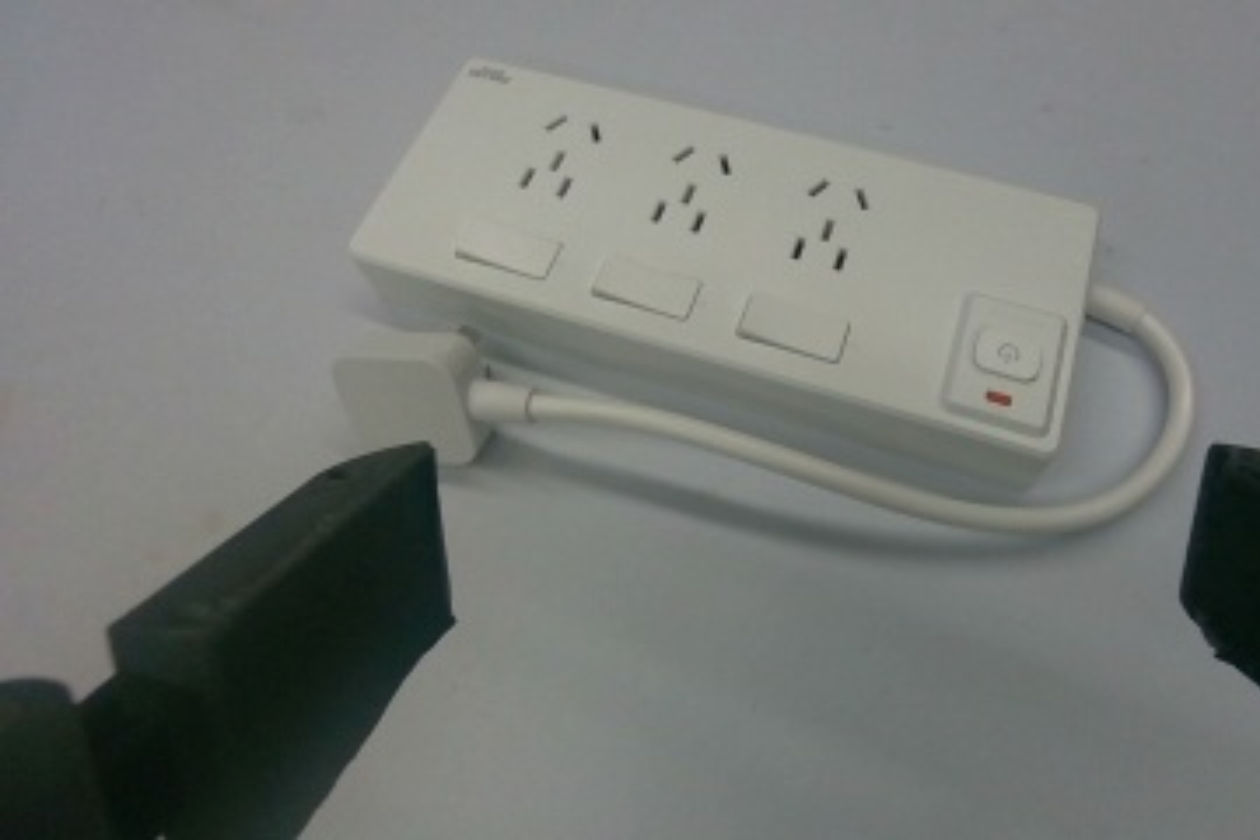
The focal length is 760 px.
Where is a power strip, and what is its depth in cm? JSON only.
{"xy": [838, 285], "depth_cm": 21.6}
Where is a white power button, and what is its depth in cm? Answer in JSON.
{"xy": [1006, 355], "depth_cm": 20.2}
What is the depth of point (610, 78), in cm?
28.2
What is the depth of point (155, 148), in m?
0.273
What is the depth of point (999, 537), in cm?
21.0
